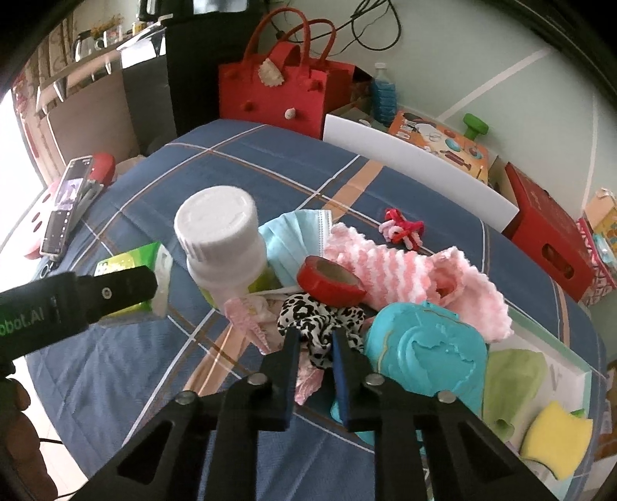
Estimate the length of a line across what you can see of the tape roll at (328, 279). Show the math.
Actual span ≈ 5.2 cm
Edge pixels: (300, 267), (362, 301)
Apparent span = √((362 − 300)² + (301 − 267)²) = 71 px
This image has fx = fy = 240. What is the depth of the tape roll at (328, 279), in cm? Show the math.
Depth = focal length × actual span ÷ apparent span = 240 × 5.2 ÷ 71 = 17.6 cm
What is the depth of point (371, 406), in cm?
6.8
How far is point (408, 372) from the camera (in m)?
0.099
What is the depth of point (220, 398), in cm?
7.0
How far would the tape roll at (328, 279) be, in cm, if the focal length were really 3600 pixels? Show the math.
Depth = focal length × actual span ÷ apparent span = 3600 × 5.2 ÷ 71 = 263.7 cm
